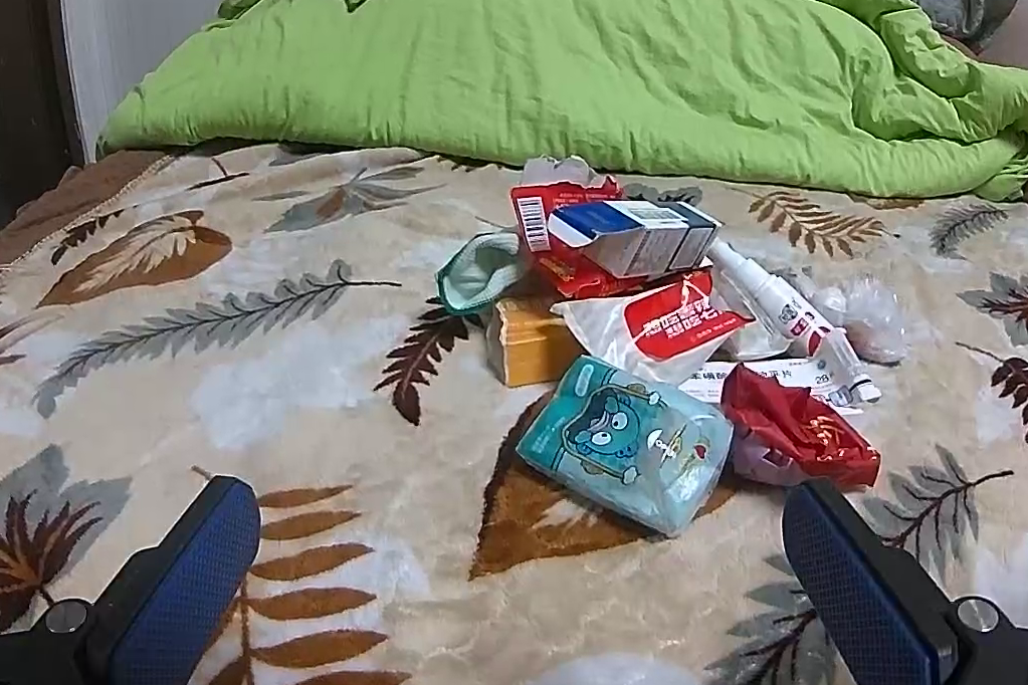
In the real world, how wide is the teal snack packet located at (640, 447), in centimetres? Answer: 5.3 centimetres
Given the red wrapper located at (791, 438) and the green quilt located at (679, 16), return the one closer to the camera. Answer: the red wrapper
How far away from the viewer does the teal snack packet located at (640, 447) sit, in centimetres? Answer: 23.1 centimetres
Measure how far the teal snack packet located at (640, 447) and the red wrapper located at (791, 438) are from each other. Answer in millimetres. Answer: 64 millimetres
